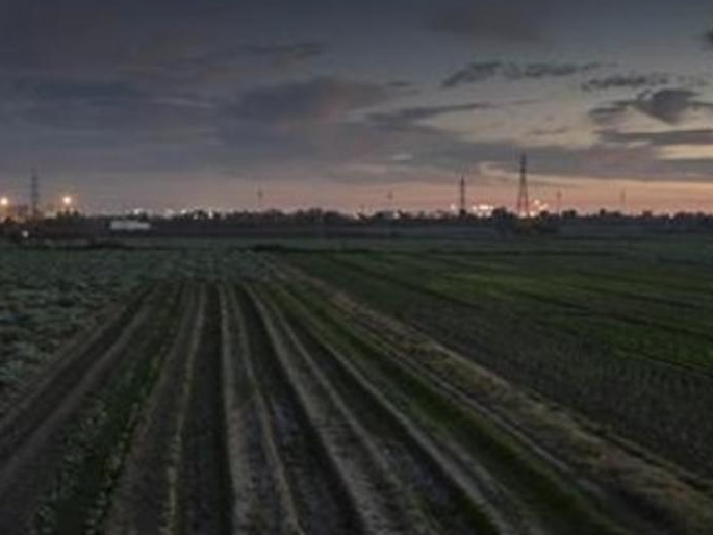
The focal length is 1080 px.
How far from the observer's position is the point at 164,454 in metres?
16.9

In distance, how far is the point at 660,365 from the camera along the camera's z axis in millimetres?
28597

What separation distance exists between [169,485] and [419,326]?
24.6 meters

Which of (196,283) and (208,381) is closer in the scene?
(208,381)

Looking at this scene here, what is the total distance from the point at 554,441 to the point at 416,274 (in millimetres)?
53970

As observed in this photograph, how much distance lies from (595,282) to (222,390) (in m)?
44.9

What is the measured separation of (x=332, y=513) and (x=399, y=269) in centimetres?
6574

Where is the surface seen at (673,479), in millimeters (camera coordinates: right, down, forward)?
(4835, 3233, 16466)

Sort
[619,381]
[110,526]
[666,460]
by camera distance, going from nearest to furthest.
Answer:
[110,526] → [666,460] → [619,381]

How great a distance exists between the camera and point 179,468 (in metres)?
16.2

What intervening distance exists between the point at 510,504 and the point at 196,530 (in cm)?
440

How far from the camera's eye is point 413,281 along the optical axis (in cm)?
6500

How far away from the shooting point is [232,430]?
62.3 ft

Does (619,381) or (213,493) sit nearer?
(213,493)

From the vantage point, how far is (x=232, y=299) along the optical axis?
49644mm

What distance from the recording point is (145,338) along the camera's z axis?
3334cm

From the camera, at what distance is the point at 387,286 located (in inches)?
2400

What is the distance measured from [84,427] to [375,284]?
44307 mm

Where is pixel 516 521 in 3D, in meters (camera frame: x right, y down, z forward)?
(2.07, 3.29, 13.83)

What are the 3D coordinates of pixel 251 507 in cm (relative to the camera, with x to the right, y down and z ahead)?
(-139, 319, 1410)

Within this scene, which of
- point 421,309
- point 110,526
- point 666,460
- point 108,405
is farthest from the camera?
point 421,309

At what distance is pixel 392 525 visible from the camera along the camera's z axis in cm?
1355

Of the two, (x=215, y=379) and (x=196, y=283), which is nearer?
(x=215, y=379)
